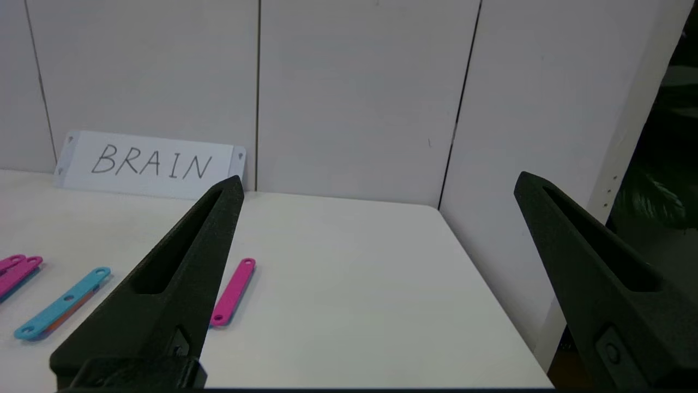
Of the spot at pixel <426, 203> and the spot at pixel <304, 341>, which has the smaller depth? Reply in plain English.
Answer: Depth-wise, of the spot at pixel <426, 203> and the spot at pixel <304, 341>, the nearer is the spot at pixel <304, 341>.
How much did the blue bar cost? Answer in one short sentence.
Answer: The photo doesn't show what the blue bar cost, so I can't tell.
depth of the spot at pixel <297, 85>
[cm] Reply in plain English.
Answer: The camera sees the spot at pixel <297, 85> at a depth of 67.2 cm.
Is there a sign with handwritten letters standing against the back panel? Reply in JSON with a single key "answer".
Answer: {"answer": "yes"}
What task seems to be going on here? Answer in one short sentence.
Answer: A gripper seems to be getting ready to pick up or arrange colorful bars on a white table.
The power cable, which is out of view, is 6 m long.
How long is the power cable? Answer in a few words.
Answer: 6 m long
The pink bar at <233, 292> and the spot at pixel <25, 226>: which one is nearer to the camera? Reply in plain English.
Answer: For the pink bar at <233, 292> versus the spot at pixel <25, 226>, closer to the camera is the pink bar at <233, 292>.
what's the gap in depth from the spot at pixel <557, 142> to the spot at pixel <301, 228>
[cm] Reply in plain English.
Answer: The spot at pixel <301, 228> is more remote from the camera than the spot at pixel <557, 142> by 19.5 cm.
